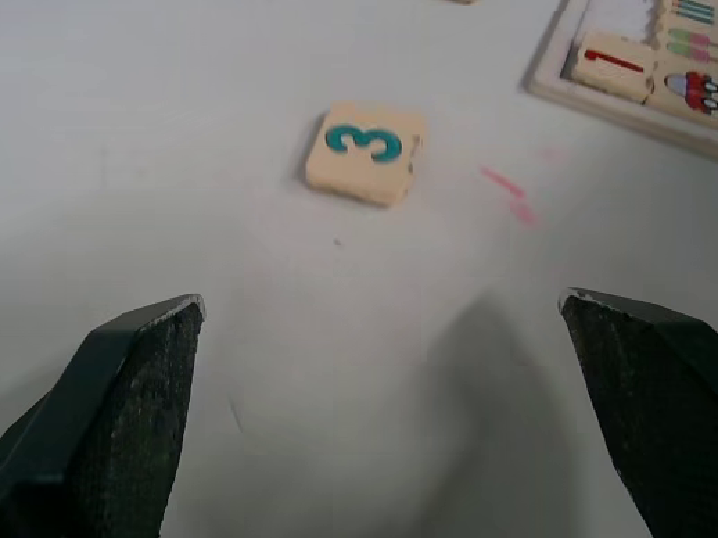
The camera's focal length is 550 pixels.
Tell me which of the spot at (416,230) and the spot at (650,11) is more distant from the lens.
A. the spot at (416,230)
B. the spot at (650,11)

B. the spot at (650,11)

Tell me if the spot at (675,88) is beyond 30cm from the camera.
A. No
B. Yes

A. No

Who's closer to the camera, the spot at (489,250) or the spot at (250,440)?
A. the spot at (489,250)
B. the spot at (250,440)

B. the spot at (250,440)

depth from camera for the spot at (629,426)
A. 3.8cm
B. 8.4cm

B. 8.4cm

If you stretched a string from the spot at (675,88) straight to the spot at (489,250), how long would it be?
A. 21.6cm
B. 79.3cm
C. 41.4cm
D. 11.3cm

D. 11.3cm

